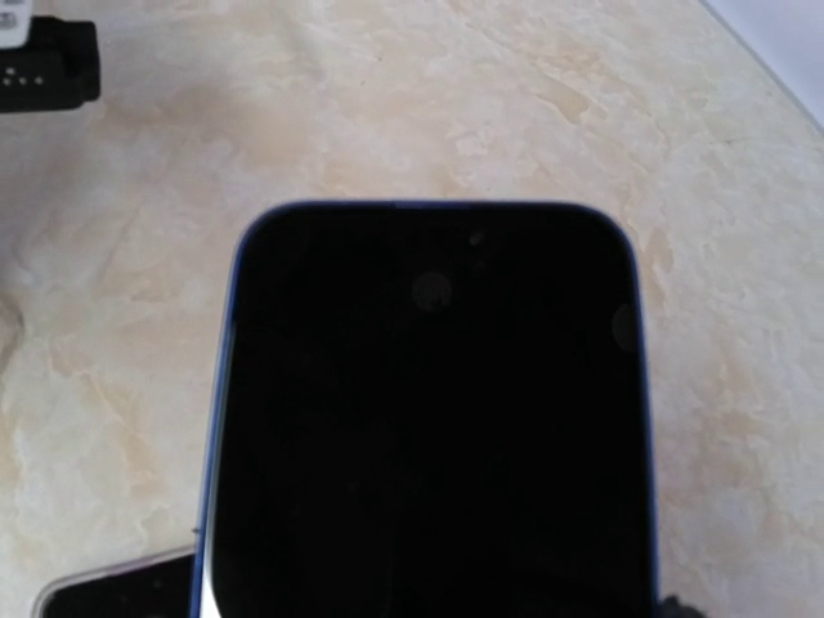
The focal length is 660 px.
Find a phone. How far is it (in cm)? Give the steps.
Position in the image: (430, 438)
Edge pixels: (215, 409), (646, 409)
Apparent span = 646 - 215 = 431 px
Real span: about 6.8 cm
Depth = focal length * real span / apparent span = 660 * 6.8 / 431 = 10.4 cm
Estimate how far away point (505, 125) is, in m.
0.354
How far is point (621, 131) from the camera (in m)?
0.369
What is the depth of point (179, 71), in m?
0.338
